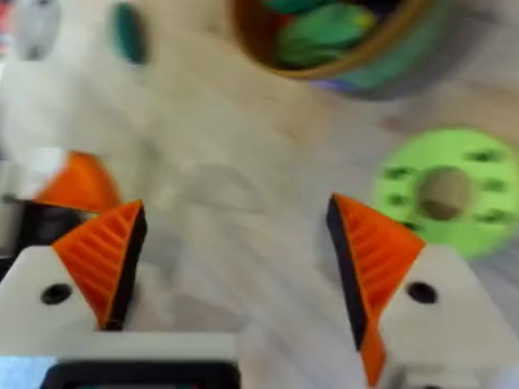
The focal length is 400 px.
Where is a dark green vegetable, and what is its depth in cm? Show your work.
Location: (130, 31)
Endpoints: (113, 37), (143, 31)
Span in pixels = √((143 − 113)² + (37 − 31)²) = 31 px
Actual span ≈ 3.9 cm
Distance = focal length × actual span ÷ span in pixels = 400 × 3.9 ÷ 31 = 50.3 cm
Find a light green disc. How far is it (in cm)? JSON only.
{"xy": [452, 189], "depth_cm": 26.8}
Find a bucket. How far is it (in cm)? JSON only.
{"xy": [341, 43], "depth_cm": 23.1}
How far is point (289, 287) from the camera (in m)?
0.348
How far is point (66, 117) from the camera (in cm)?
60.6
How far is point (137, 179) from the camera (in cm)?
48.6
